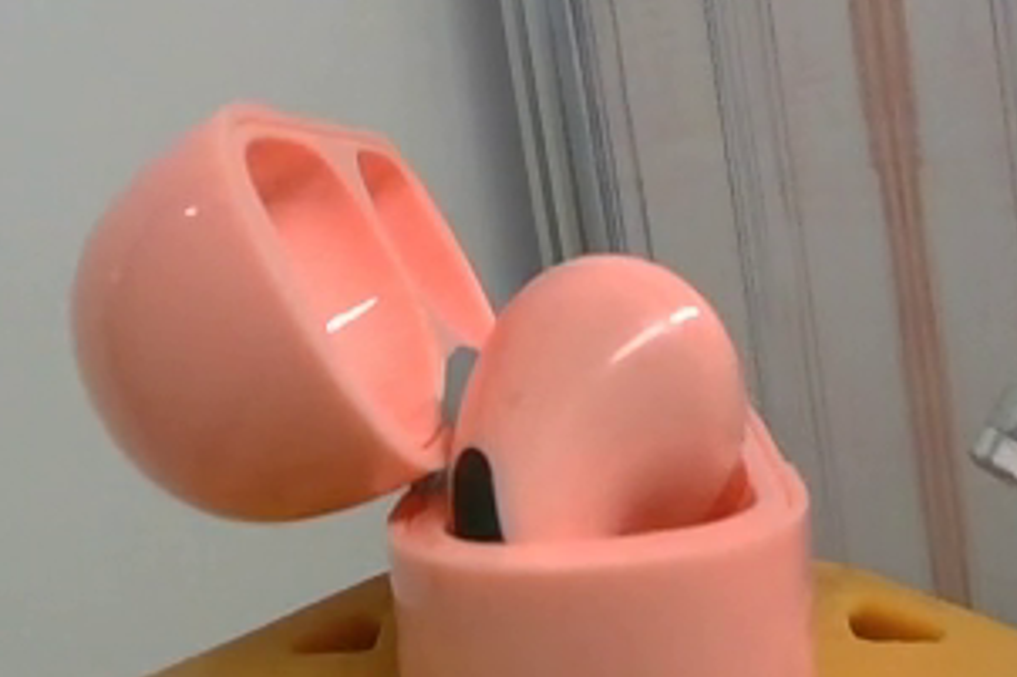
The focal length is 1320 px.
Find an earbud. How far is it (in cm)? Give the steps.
Pixel: (604, 412)
Edge pixels: (463, 399), (745, 399)
Size in pixels = 745 - 463 = 282 px
True size ~ 1.5 cm
Distance = focal length * true size / size in pixels = 1320 * 1.5 / 282 = 7.0 cm
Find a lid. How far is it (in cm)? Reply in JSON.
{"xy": [274, 294], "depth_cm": 5.9}
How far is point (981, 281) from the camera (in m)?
0.808
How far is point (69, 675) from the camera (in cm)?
69.4
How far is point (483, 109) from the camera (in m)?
0.992
